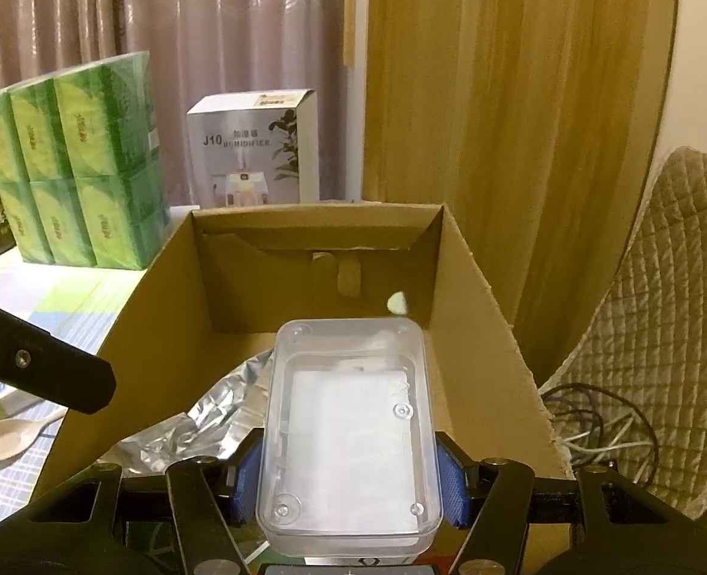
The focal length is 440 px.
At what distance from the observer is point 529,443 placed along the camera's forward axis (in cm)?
18.1

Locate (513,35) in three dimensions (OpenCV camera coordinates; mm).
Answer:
(225, -364, 543)

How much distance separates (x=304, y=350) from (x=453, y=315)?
19.9 cm

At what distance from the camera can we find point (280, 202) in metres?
0.523

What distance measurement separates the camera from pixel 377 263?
0.375 meters

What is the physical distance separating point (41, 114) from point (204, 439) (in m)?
0.443

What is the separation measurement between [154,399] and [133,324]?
55 mm

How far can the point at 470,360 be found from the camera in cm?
28.5

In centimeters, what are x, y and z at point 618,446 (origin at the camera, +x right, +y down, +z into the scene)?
(36.2, 20.6, 51.1)

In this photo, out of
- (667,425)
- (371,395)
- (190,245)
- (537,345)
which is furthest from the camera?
(537,345)

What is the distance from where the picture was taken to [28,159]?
444 millimetres

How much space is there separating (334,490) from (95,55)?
5.167 ft

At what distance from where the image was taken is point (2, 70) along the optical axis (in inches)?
45.20

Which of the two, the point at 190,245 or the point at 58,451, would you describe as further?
the point at 190,245

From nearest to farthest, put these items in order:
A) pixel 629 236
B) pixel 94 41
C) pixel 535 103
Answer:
pixel 535 103, pixel 629 236, pixel 94 41

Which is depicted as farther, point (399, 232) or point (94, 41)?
point (94, 41)

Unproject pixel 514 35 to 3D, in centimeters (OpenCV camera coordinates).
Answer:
(22.8, -36.4, 54.4)

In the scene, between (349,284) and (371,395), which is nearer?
(371,395)

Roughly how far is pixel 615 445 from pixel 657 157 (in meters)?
0.483

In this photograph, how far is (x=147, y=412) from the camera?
0.252 m

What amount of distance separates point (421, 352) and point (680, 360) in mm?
546

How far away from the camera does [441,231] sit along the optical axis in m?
0.361

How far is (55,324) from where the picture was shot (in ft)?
1.398
